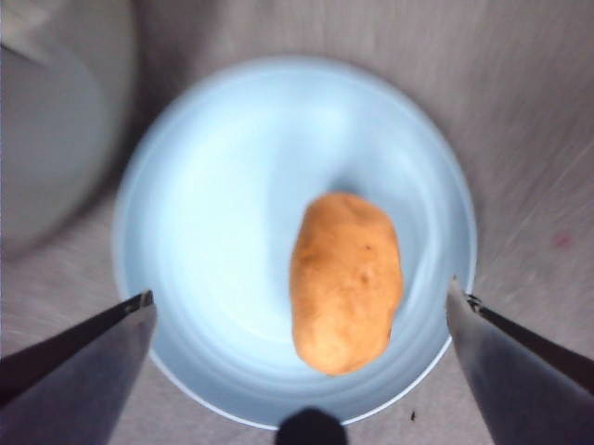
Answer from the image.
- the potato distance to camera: 8 inches
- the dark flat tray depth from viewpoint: not in frame
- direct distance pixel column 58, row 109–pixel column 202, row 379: 6 inches
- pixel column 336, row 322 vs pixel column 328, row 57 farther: pixel column 328, row 57
